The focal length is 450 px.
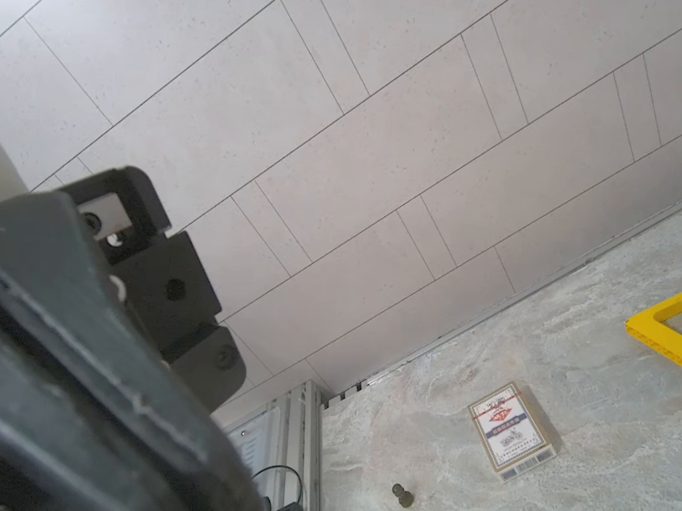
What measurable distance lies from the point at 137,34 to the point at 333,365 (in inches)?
19.26

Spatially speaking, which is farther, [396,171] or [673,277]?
[396,171]

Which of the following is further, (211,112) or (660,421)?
(211,112)

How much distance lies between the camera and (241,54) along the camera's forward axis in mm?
558

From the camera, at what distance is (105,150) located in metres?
0.60

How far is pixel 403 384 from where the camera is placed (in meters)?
0.60

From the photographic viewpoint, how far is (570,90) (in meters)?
0.56

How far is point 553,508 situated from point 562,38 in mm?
491

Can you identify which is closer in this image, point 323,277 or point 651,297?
point 651,297

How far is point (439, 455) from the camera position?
1.580 feet

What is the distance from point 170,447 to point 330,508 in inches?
20.68

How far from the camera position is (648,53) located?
0.54 meters

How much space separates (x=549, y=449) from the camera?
1.314 feet

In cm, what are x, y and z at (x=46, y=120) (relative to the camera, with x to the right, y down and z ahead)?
(-35.0, -14.7, 59.1)

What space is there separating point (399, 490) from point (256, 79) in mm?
475

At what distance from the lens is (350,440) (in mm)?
579

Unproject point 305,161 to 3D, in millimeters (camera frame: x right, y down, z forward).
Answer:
(-44, -111, 603)
